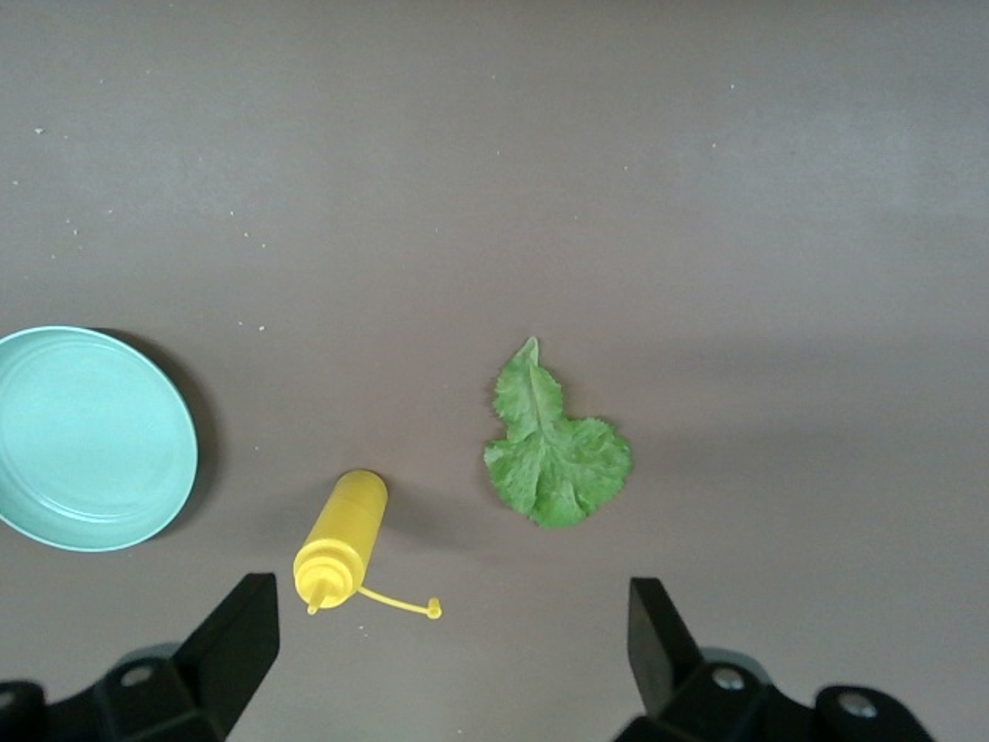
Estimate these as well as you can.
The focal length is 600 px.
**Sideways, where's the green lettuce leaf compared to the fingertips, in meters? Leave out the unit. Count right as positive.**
+0.067

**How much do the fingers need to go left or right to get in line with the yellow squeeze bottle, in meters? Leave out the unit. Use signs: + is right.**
-0.092

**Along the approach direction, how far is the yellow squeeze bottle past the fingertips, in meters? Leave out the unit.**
0.212

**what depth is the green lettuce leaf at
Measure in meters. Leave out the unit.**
0.526

